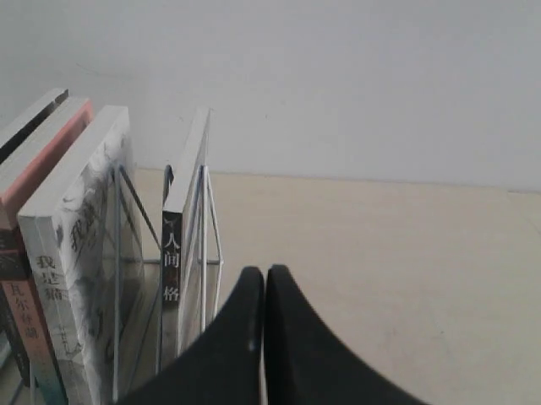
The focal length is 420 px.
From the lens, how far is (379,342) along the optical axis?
410 mm

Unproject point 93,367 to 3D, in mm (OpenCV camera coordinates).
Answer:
(-126, 131, 302)

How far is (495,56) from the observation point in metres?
0.542

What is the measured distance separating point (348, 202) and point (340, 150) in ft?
0.274

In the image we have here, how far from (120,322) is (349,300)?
0.235m

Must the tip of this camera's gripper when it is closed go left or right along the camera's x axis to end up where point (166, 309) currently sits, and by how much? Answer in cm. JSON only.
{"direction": "left", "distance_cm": 6.5}

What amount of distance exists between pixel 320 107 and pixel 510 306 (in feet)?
1.112

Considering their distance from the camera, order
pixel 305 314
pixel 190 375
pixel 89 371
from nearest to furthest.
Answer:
pixel 190 375
pixel 305 314
pixel 89 371

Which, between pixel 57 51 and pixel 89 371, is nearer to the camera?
pixel 89 371

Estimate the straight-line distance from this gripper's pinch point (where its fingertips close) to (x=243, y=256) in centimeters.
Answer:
39.0

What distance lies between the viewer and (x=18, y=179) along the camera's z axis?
24.4 centimetres

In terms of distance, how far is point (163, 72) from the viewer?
57.9 centimetres

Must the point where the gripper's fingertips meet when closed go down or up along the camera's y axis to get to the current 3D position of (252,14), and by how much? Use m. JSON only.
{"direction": "up", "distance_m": 0.247}

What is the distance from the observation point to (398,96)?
582 mm

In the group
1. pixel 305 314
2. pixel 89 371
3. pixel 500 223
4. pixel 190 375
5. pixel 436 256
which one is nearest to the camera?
pixel 190 375

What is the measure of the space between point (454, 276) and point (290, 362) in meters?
0.477

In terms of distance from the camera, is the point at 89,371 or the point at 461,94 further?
the point at 461,94

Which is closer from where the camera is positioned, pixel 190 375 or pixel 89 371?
pixel 190 375

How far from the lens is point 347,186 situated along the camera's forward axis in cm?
64.5

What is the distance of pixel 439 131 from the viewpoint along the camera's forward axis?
23.98 inches

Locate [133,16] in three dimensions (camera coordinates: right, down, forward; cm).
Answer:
(-17.4, -21.6, 53.7)

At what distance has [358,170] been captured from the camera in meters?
0.655

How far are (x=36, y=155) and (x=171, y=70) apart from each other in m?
0.343

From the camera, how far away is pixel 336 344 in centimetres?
7.8

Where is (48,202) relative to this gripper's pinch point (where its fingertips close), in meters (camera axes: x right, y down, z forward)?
(-0.118, -0.023, 0.105)

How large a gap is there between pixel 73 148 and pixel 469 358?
0.391 metres

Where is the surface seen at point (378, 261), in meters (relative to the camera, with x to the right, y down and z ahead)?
(0.132, 0.093, 0.507)
